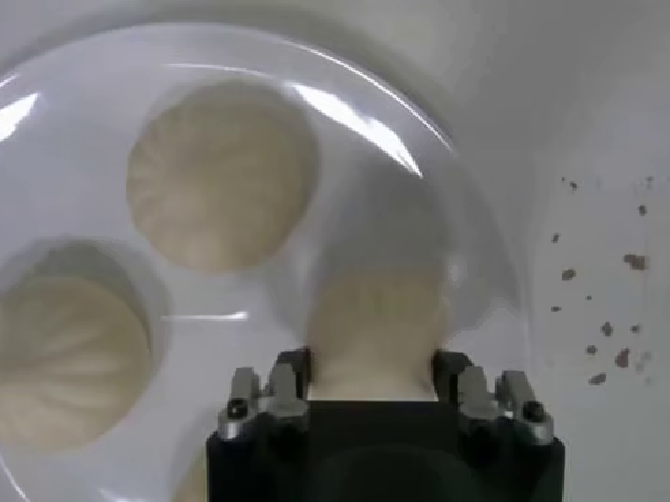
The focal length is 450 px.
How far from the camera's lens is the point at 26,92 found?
0.21 meters

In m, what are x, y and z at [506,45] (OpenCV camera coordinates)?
(0.091, -0.108, 0.231)

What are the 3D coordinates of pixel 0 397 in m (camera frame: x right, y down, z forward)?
(-0.137, 0.060, 0.186)

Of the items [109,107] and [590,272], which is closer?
[109,107]

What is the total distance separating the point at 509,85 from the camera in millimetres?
232

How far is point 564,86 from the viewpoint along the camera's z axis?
0.768 ft

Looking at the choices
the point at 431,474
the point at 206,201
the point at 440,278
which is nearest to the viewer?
the point at 431,474

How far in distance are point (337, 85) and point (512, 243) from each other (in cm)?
12.3

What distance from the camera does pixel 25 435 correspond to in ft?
0.63

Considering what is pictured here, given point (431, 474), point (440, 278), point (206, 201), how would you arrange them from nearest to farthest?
point (431, 474) → point (206, 201) → point (440, 278)

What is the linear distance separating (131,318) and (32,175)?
0.08 meters

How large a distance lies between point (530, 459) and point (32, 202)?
0.787ft

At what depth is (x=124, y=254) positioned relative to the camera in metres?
0.23

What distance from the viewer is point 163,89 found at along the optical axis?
0.21 m

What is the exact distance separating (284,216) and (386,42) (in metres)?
0.10

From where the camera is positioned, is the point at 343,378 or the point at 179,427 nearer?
the point at 343,378

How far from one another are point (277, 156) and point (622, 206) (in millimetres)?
189

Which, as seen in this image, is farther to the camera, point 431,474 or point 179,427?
point 179,427

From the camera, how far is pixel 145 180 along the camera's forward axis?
214mm

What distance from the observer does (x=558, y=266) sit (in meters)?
0.24

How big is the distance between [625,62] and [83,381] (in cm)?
31.2

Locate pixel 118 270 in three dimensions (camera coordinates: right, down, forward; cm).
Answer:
(-10.9, 1.0, 22.7)

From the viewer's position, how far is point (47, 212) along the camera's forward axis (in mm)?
221
